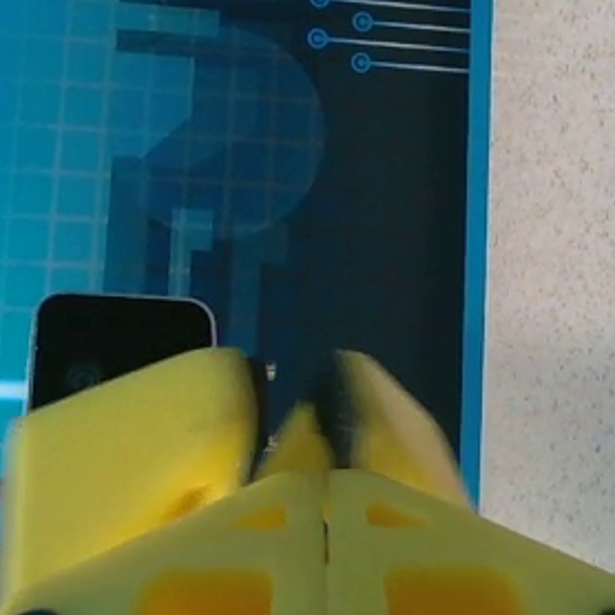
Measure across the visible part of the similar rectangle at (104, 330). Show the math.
Physical size ≈ 3.9 cm
Edges: (31, 356), (192, 299)
Size in pixels = √((192 - 31)² + (356 - 299)²) = 171 px
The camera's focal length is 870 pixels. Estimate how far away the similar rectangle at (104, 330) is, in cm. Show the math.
Depth = focal length · physical size / size in pixels = 870 · 3.9 / 171 = 19.8 cm
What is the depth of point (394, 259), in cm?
74.0
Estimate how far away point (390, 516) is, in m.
0.08
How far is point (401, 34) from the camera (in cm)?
76.3
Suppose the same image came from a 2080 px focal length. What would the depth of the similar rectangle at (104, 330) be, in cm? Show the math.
Depth = focal length · physical size / size in pixels = 2080 · 3.9 / 171 = 47.4 cm
